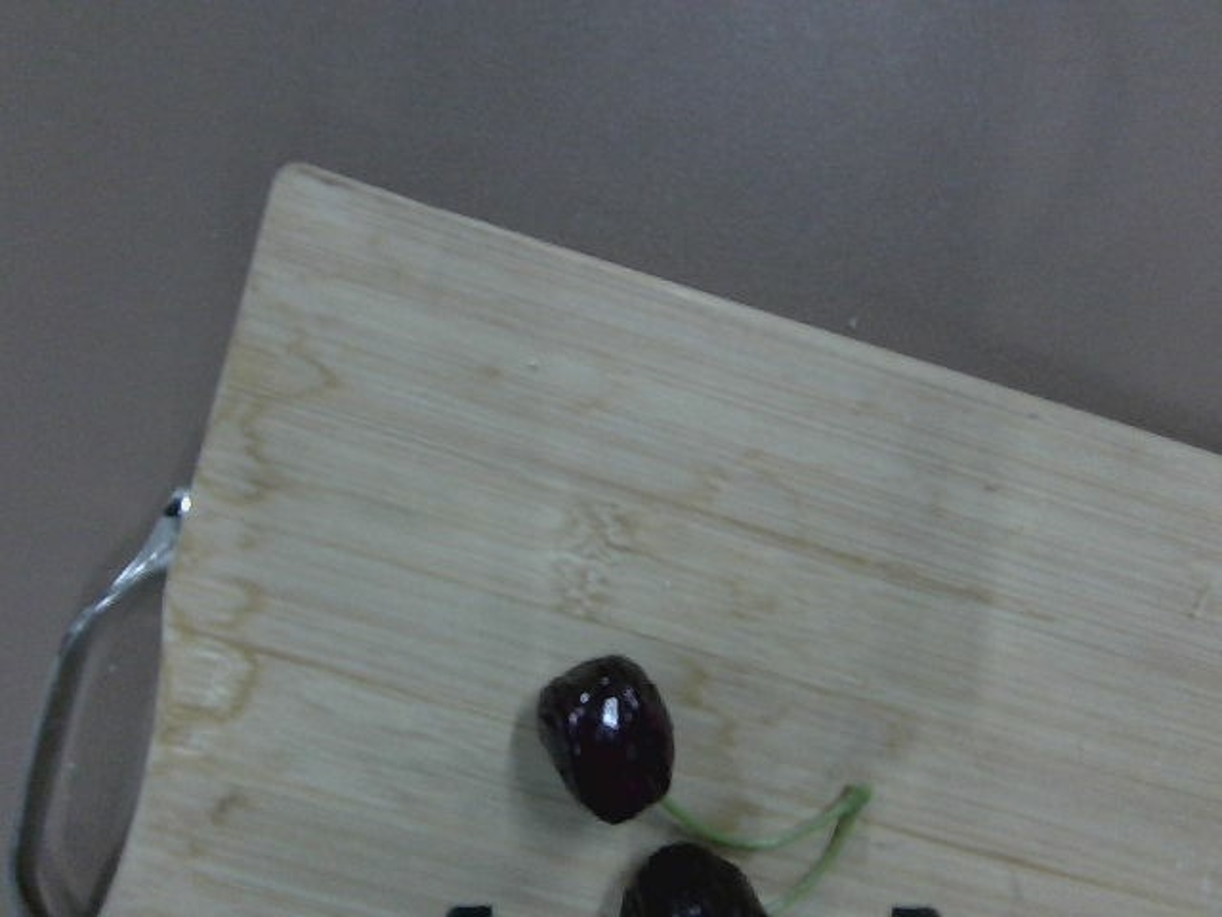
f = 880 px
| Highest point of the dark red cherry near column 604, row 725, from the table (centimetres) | 3.9 |
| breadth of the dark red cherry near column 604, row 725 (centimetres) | 2.0 |
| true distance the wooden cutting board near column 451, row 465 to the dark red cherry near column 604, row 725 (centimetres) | 5.3 |
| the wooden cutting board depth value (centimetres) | 15.9 |
